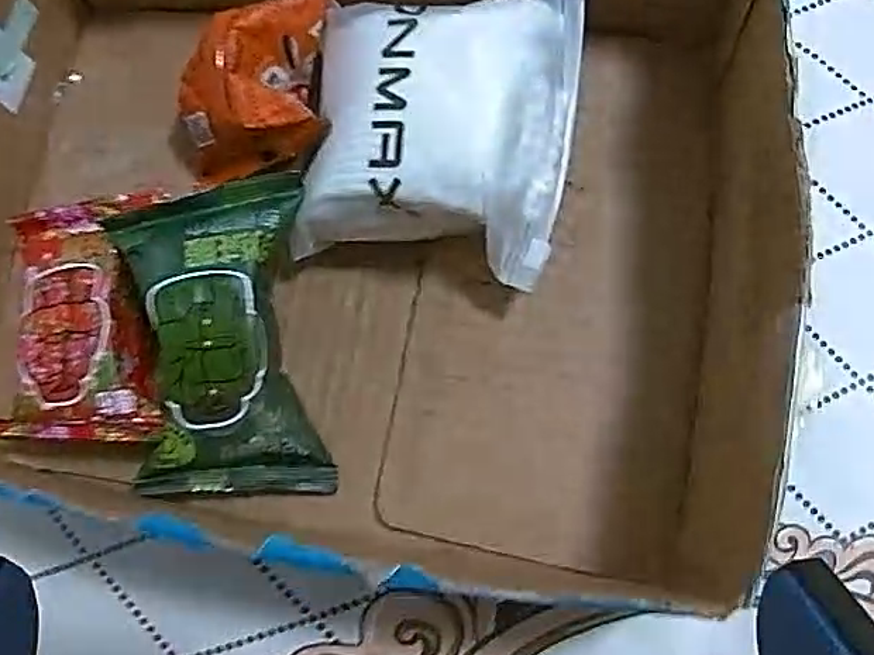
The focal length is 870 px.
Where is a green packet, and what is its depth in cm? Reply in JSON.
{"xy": [222, 333], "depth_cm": 31.3}
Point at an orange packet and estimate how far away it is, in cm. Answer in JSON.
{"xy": [254, 79], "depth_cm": 34.7}
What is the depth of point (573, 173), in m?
0.36
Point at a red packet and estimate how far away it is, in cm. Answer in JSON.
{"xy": [71, 340], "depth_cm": 33.3}
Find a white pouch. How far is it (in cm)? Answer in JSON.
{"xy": [451, 121], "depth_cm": 31.0}
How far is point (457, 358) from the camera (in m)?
0.35
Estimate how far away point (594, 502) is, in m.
0.32
